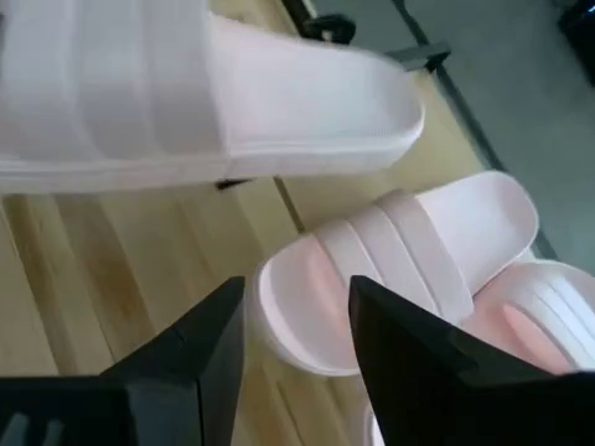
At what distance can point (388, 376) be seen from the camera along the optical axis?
8.3cm

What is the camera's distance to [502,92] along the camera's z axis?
6.863ft

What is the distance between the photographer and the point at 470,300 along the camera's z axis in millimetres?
249

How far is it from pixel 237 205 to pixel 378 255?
0.236m

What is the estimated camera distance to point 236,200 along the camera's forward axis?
448 mm

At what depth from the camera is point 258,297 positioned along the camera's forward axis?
238 mm

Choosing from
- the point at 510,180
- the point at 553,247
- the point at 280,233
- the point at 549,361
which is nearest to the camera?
the point at 549,361

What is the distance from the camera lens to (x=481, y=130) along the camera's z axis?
6.390ft

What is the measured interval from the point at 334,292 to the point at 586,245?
83.52 inches

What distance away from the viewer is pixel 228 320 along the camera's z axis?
76mm

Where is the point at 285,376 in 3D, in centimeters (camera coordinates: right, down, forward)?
(-1.3, 15.5, 40.4)

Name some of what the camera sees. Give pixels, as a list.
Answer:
- held slide (146, 92)

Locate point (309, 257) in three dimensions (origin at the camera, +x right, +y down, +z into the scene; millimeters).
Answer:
(7, 21, 248)

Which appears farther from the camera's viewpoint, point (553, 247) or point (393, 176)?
point (553, 247)

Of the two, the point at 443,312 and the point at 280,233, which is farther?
the point at 280,233

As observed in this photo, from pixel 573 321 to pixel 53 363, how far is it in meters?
0.411

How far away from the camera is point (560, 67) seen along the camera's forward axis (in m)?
2.322

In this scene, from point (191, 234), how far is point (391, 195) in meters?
0.231
